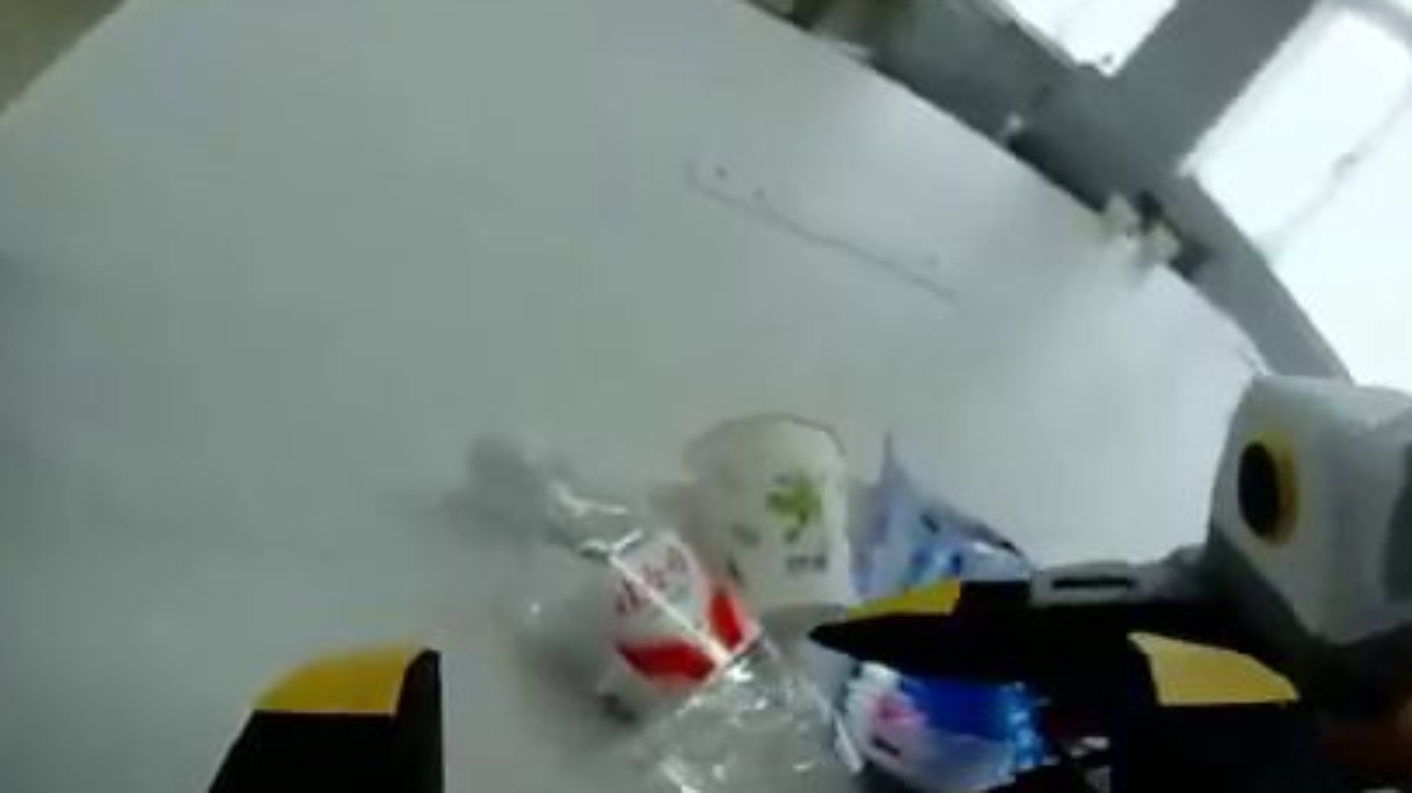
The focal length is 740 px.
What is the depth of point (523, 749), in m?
0.21
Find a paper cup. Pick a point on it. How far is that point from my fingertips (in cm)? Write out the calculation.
Where the fingertips would meet: at (738, 626), depth ≈ 12.4 cm
Paper cup: at (770, 492), depth ≈ 28.7 cm
Ahead = object depth - fingertip depth = 28.7 - 12.4 = 16.3 cm
Right of the fingertips ≈ 0.9 cm
Down from the fingertips ≈ 0.9 cm
Distance = √(ahead² + right² + down²) = √(16.3² + 0.9² + 0.9²) = 16.3 cm
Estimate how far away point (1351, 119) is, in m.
2.04
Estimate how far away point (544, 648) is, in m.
0.25
